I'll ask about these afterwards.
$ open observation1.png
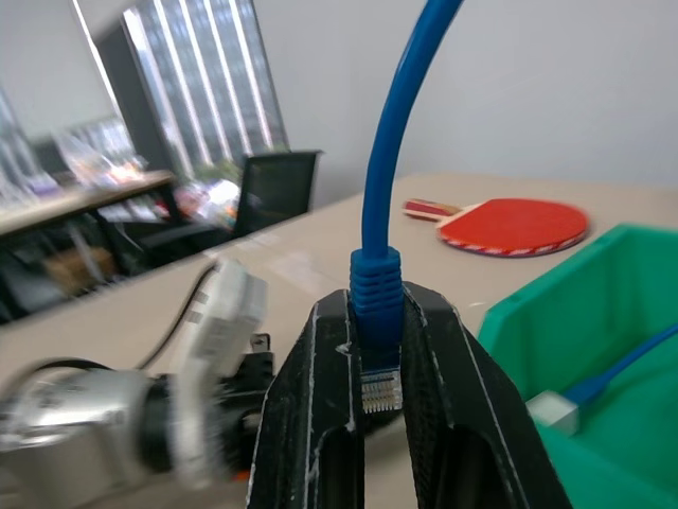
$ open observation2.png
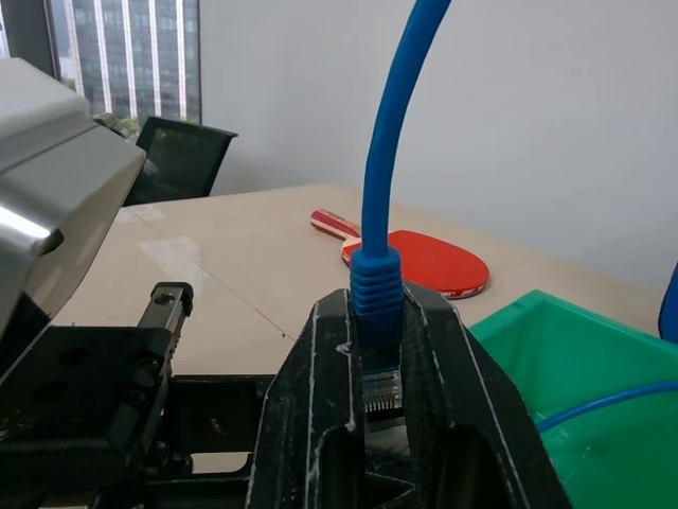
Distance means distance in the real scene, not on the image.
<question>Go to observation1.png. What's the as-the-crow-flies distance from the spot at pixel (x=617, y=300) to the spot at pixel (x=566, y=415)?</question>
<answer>4.1 inches</answer>
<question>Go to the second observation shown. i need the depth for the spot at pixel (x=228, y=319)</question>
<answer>14.3 inches</answer>
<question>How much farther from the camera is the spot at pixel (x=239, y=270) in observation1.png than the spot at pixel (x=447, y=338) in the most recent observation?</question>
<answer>5.7 inches</answer>
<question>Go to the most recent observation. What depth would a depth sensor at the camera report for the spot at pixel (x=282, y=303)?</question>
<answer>15.7 inches</answer>
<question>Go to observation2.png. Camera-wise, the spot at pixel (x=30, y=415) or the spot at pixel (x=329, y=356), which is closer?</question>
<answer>the spot at pixel (x=329, y=356)</answer>
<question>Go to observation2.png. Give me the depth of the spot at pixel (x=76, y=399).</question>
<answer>3.7 inches</answer>
